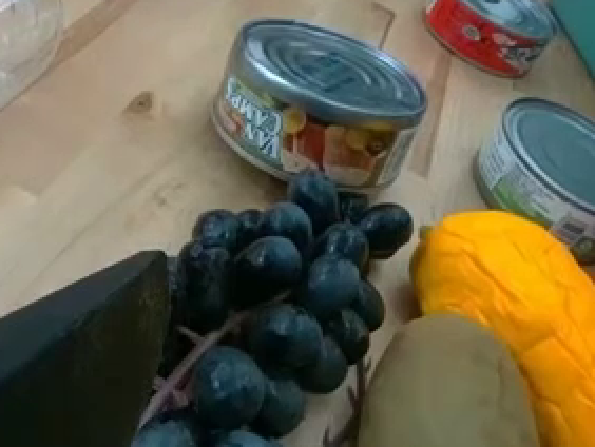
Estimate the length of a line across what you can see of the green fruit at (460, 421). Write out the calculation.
Actual size ≈ 4.6 cm
Opposite edges: (361, 421), (532, 421)
Size in pixels = 532 - 361 = 171 px
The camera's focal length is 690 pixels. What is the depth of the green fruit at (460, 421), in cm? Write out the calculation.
Distance from the camera = focal length × actual size / size in pixels = 690 × 4.6 / 171 = 18.6 cm
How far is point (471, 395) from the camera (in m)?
0.182
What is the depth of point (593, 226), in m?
0.300
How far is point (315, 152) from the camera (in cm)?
25.1
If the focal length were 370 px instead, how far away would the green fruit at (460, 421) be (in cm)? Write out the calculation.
Distance from the camera = focal length × actual size / size in pixels = 370 × 4.6 / 171 = 10.0 cm
